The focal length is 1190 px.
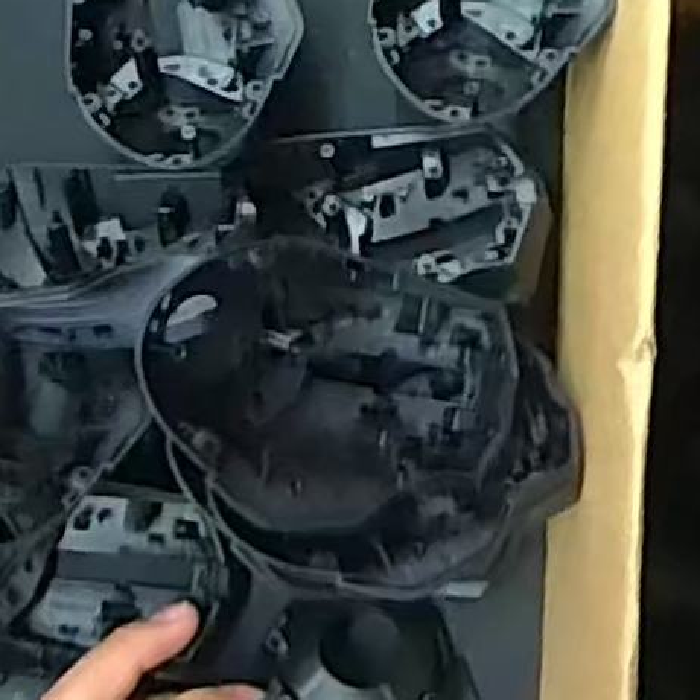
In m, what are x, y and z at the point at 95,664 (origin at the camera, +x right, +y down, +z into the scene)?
(-0.076, 0.093, 0.353)

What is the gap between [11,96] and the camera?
1.339 feet

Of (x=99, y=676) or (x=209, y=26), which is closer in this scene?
(x=99, y=676)

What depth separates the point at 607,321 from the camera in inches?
14.34

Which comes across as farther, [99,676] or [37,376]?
[37,376]

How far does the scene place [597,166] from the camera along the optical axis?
1.268 ft

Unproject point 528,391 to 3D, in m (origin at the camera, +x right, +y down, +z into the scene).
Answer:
(0.055, 0.013, 0.377)

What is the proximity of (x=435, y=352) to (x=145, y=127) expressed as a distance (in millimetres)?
127

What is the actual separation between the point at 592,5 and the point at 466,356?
0.120 m

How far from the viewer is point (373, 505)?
336 mm

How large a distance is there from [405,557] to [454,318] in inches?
2.87

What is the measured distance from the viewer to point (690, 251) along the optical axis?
2.004 feet

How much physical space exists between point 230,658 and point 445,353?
0.416ft

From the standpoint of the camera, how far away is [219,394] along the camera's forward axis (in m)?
0.347

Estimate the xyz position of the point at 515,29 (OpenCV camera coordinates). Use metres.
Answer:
(0.057, -0.111, 0.412)

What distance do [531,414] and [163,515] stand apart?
4.91 inches

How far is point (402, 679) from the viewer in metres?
0.384

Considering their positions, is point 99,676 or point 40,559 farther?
point 40,559

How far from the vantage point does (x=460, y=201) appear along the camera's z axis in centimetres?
39.8

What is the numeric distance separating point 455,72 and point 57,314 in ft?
0.541

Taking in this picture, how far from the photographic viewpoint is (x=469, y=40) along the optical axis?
0.418m
